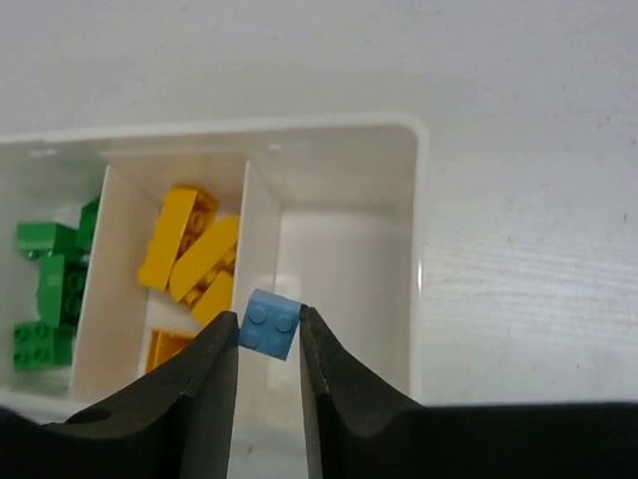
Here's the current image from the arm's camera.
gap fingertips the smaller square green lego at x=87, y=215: 238 mm.
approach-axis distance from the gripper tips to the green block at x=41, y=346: 80 mm.
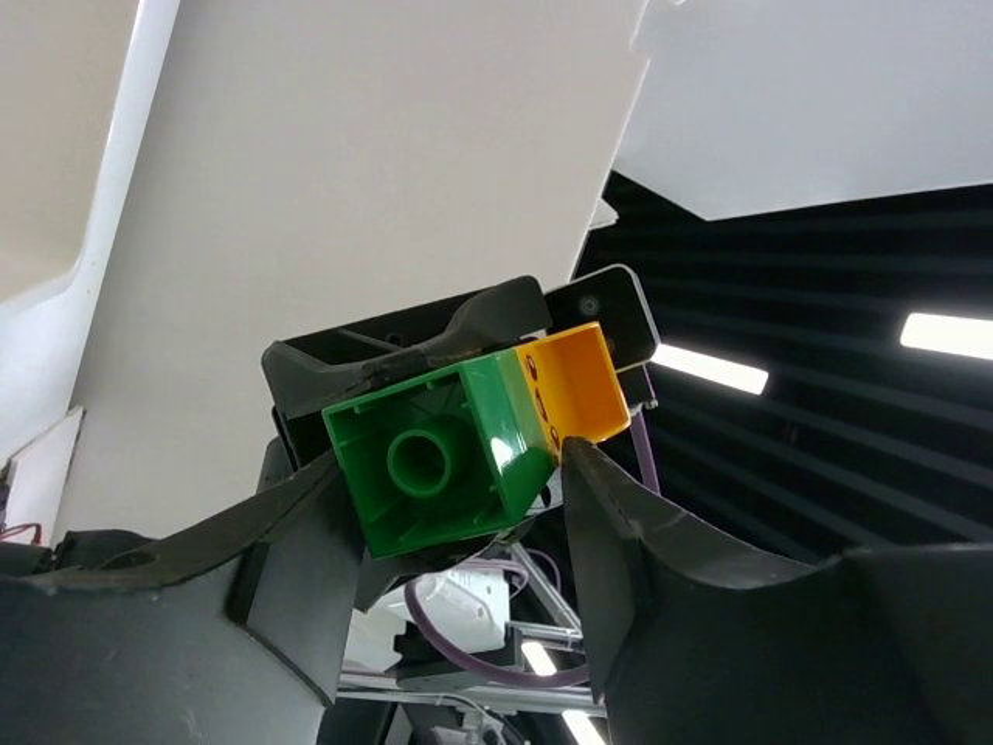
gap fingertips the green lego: 33 mm.
